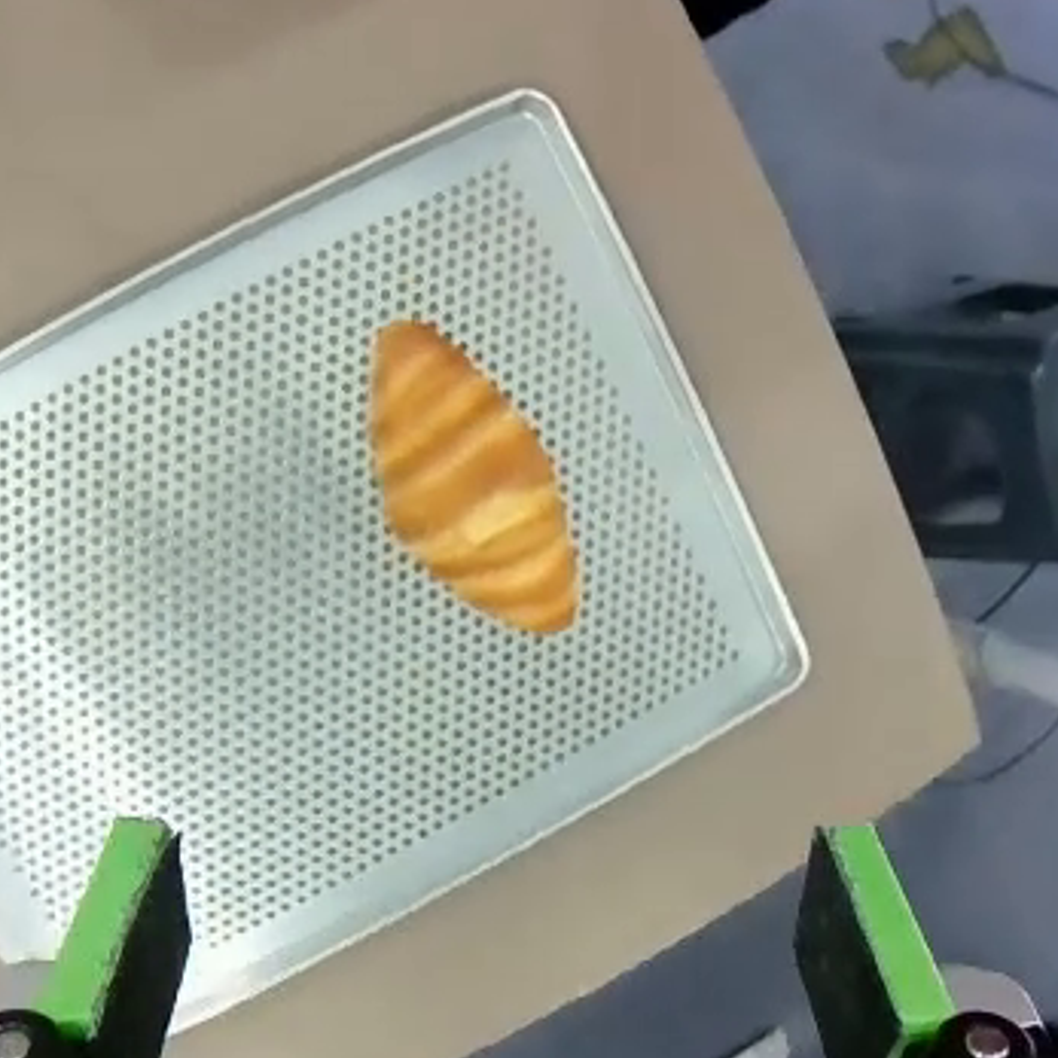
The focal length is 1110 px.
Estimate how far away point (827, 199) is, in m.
1.46
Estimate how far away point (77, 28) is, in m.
0.43
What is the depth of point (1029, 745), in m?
1.63
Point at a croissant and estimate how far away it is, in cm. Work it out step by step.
Location: (471, 471)
Edge pixels: (427, 322), (506, 626)
Apparent size = sqrt((506 - 427)^2 + (626 - 322)^2) = 314 px
Real size ≈ 13.2 cm
Depth = focal length * real size / apparent size = 1110 * 13.2 / 314 = 46.7 cm
